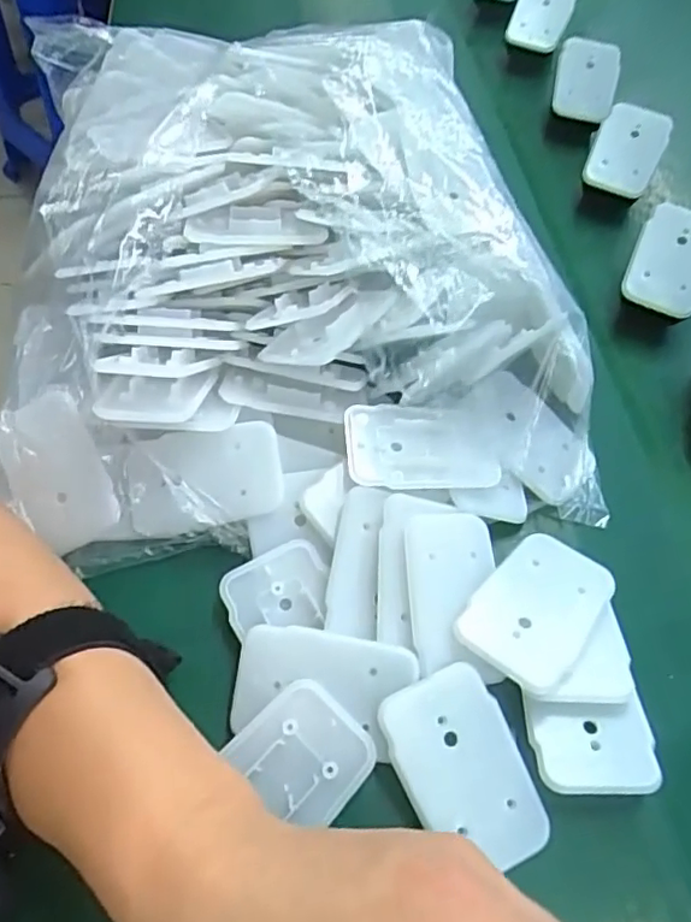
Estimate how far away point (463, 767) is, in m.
0.239
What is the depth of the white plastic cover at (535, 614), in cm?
27.1
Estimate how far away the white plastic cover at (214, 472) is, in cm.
29.9
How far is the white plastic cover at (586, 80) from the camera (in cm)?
48.1
